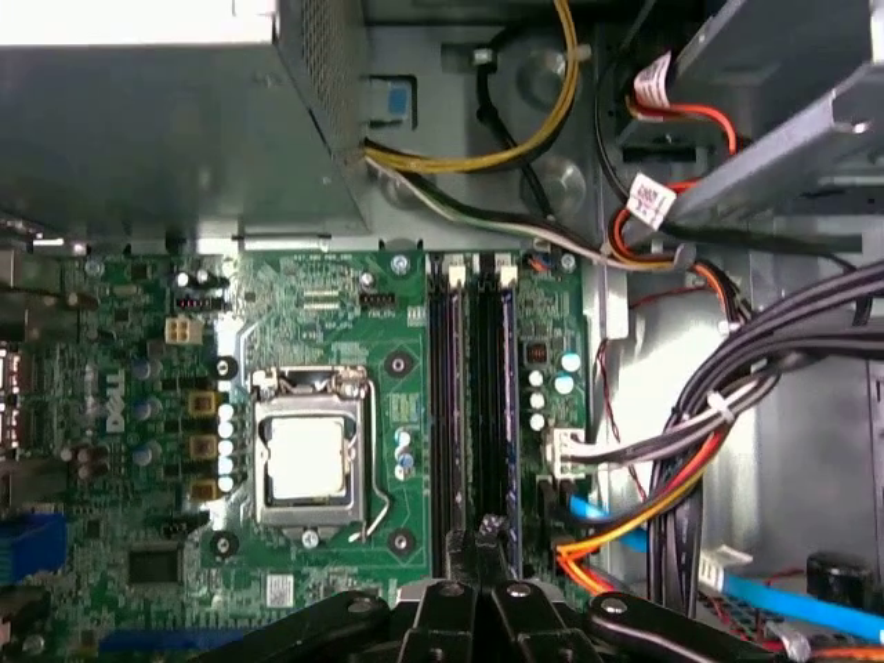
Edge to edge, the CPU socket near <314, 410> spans 5 cm.
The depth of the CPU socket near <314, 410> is 23 cm.
